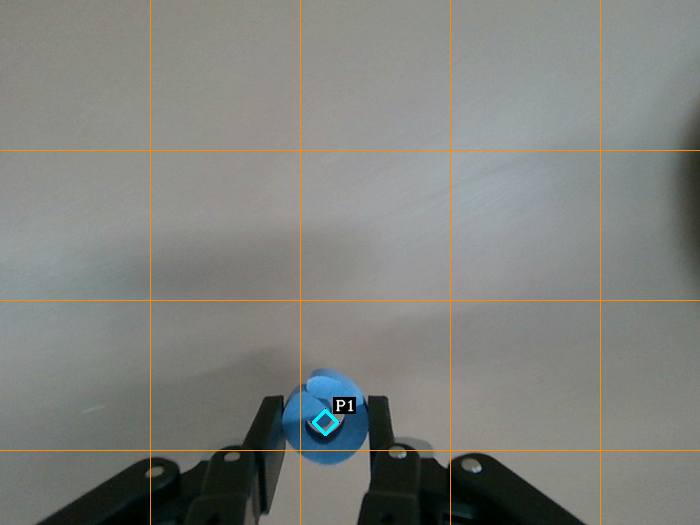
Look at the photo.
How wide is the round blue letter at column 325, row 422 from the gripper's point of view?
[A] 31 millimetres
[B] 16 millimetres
[A] 31 millimetres
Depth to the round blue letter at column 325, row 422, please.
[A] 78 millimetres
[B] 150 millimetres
[B] 150 millimetres
